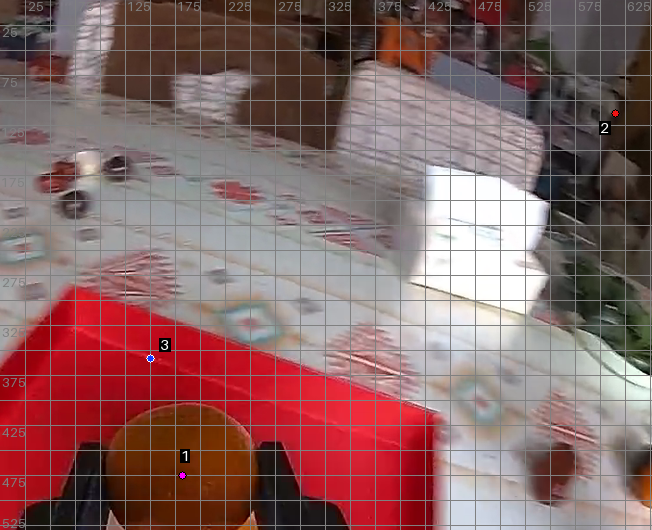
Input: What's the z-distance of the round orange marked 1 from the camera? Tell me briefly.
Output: Close to 94 millimetres.
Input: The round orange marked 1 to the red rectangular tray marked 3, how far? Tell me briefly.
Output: Estimated: 224 millimetres.
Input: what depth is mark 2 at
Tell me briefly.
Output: 3588 millimetres or so.
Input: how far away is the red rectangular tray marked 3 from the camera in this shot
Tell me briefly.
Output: 304 millimetres or so.
